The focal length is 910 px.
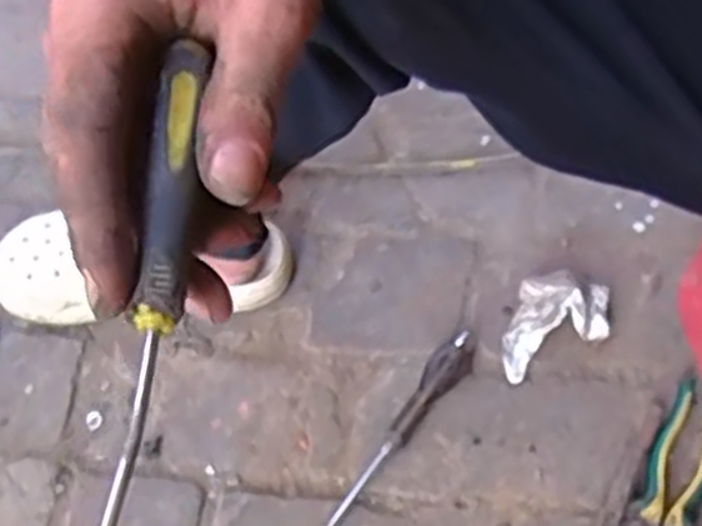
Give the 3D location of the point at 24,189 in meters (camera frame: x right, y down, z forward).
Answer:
(-0.315, -0.072, 0.908)

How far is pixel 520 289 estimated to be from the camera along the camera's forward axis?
0.815 metres

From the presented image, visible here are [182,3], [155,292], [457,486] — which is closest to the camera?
[155,292]

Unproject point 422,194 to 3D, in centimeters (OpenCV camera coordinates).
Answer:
(7.0, -6.7, 88.6)

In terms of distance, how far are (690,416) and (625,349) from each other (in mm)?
82

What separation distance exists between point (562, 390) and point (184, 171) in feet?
2.018

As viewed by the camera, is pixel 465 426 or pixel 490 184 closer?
pixel 465 426

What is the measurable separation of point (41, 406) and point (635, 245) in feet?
1.820

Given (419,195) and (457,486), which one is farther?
(419,195)

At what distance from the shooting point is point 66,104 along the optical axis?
0.235 meters

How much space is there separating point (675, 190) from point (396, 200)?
1.270 ft

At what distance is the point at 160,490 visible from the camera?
0.778 m

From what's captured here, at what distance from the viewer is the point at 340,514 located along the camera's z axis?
0.750m

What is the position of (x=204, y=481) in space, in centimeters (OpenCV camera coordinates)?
(-12.3, 18.4, 78.4)

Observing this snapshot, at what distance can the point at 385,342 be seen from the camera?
0.828 metres

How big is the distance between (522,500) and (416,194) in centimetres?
30.5

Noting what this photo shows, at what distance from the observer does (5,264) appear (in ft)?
2.647

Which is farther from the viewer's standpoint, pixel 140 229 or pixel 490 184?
pixel 490 184

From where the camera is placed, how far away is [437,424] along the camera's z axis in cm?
78.3

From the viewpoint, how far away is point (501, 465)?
2.522 ft

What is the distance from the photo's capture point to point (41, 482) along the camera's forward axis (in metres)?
0.774

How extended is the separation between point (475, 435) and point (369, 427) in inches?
3.59

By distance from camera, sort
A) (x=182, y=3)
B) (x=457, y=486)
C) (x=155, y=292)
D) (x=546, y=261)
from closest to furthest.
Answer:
(x=155, y=292)
(x=182, y=3)
(x=457, y=486)
(x=546, y=261)
